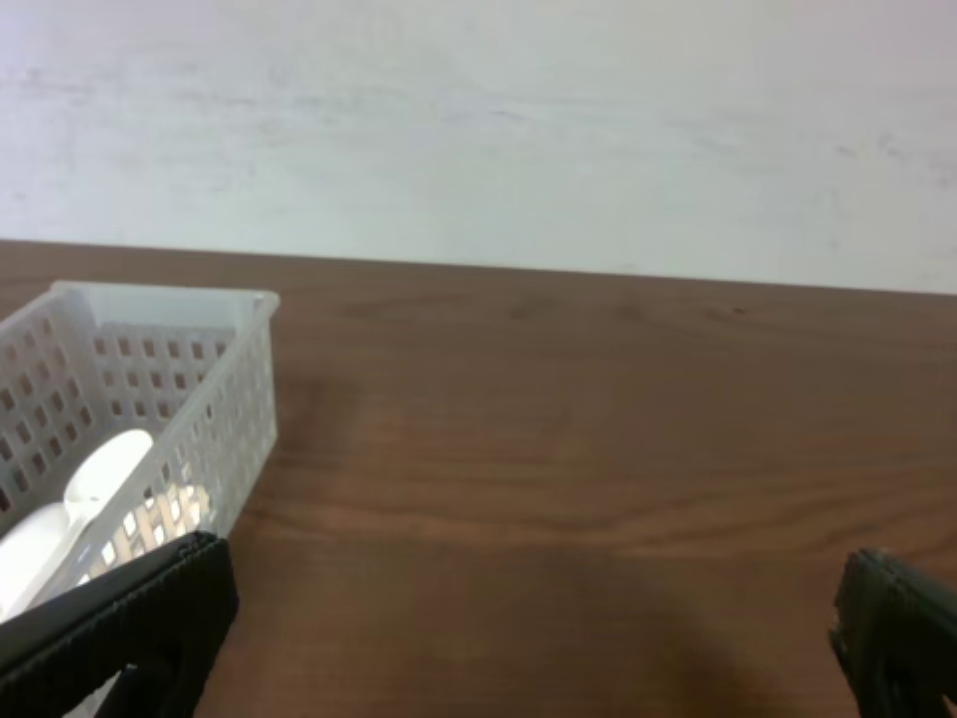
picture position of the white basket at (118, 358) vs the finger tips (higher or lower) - higher
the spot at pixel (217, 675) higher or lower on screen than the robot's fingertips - lower
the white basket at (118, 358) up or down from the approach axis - down
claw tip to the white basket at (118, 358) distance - 35 cm
